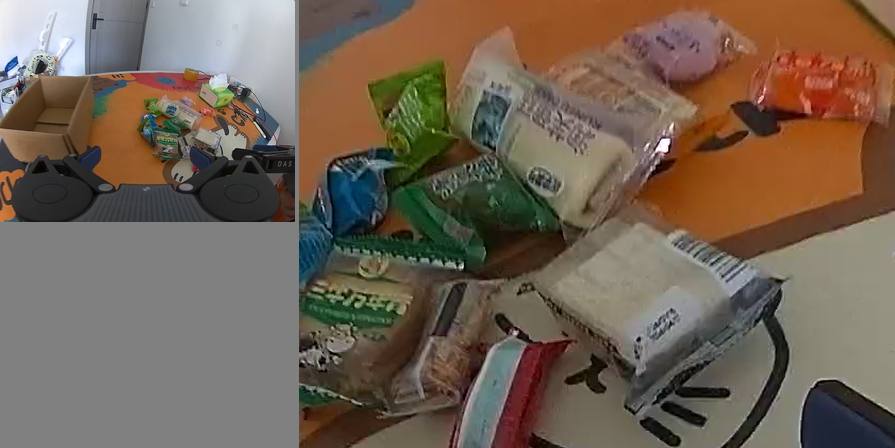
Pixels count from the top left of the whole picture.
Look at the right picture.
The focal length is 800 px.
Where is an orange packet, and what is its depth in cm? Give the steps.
Location: (820, 88)
Edges: (817, 119), (823, 53)
Size in pixels = √((823 - 817)² + (119 - 53)²) = 66 px
Physical size ≈ 3.0 cm
Distance = focal length · physical size / size in pixels = 800 · 3.0 / 66 = 36.4 cm
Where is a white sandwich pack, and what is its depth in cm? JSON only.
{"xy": [661, 302], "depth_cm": 25.2}
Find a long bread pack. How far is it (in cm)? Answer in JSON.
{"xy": [554, 131], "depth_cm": 32.2}
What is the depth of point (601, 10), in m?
0.486
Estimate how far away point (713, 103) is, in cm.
38.1
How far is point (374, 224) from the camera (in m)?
0.354
